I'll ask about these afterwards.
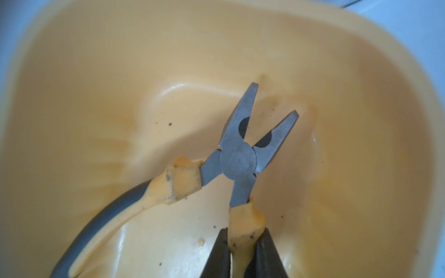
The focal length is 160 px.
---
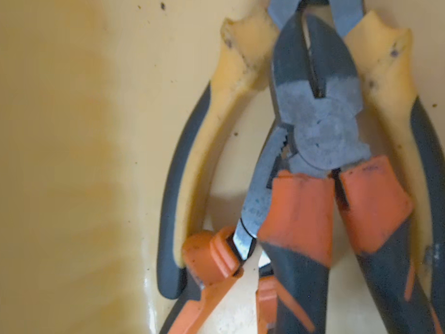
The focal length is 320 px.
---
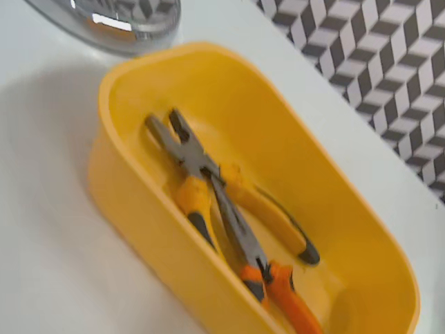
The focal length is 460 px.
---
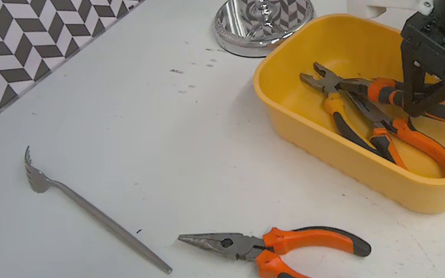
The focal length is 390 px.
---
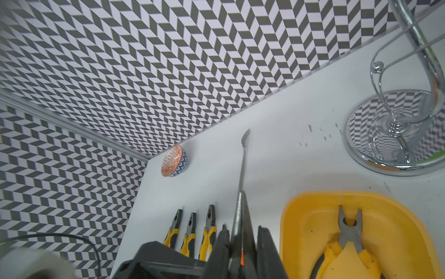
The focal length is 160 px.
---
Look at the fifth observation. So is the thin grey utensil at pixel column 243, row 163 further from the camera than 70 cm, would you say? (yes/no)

No.

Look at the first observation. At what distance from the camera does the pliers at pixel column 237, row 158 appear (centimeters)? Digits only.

9.1

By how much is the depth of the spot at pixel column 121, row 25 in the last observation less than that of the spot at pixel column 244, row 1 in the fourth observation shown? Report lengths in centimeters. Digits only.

21.4

